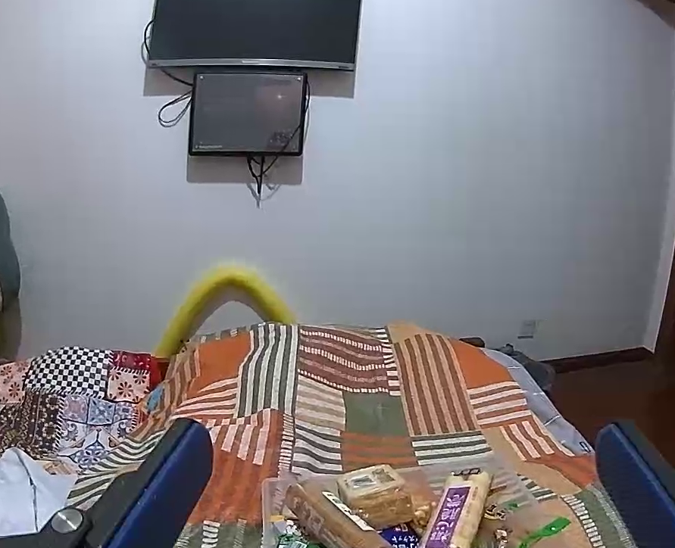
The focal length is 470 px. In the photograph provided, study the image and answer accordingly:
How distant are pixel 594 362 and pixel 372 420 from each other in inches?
72.06

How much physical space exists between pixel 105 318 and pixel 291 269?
0.739m

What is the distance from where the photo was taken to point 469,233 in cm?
178.5

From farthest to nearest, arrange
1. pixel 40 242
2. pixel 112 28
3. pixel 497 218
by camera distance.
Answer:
pixel 497 218
pixel 40 242
pixel 112 28

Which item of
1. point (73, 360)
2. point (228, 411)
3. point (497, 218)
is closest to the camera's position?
point (228, 411)

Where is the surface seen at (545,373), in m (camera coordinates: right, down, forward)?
(0.783, 0.380, 1.621)

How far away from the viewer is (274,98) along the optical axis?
57.58 inches

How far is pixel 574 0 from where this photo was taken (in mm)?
1602

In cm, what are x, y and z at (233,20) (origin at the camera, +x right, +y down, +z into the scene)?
(-37.4, -84.5, 137.5)

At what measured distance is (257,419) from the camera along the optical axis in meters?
0.667

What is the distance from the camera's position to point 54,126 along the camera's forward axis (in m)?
1.407

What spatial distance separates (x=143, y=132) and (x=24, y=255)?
2.141 ft

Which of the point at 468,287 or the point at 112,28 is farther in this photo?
the point at 468,287

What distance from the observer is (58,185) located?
1.459m

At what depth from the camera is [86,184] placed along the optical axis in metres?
1.480

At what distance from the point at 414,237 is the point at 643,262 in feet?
4.154

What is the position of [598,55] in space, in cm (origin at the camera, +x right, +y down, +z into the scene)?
(112.6, -100.4, 168.5)

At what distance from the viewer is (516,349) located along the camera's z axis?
1.966 metres

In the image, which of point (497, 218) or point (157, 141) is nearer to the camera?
point (157, 141)

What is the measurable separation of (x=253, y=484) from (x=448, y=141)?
4.813 ft

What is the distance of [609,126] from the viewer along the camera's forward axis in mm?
1776

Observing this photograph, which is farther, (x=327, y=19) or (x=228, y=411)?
(x=327, y=19)

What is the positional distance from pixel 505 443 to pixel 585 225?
5.080 feet
